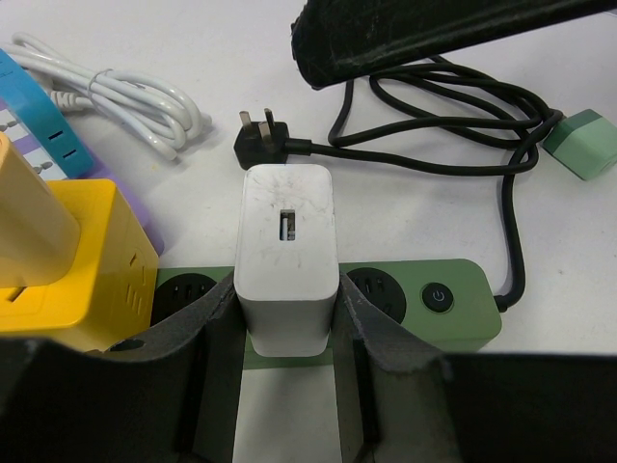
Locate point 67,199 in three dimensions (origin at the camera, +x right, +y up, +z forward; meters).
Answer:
(-0.088, 0.013, 0.137)

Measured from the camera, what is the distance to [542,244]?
250 mm

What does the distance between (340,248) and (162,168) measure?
13.9cm

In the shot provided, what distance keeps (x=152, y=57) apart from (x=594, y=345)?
1.313 feet

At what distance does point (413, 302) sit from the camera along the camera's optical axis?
0.623 ft

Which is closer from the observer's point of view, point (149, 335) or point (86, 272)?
point (149, 335)

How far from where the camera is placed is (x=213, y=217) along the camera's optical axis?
0.25m

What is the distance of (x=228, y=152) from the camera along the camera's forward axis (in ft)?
0.92

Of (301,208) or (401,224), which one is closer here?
(301,208)

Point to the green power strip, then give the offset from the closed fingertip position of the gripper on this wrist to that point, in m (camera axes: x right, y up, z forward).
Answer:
(453, 313), offset (0.079, -0.022, 0.038)

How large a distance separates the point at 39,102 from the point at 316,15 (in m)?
0.16

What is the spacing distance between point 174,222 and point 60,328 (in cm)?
13.5

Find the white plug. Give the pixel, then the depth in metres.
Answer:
[285,256], 0.116 metres

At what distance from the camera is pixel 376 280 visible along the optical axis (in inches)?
7.60

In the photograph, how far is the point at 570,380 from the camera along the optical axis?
1.27 inches

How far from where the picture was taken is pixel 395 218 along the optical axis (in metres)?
0.26

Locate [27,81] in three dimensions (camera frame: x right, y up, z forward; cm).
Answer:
(-13.2, 7.2, 17.6)

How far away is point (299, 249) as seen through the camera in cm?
11.7

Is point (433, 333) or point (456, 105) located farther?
point (456, 105)
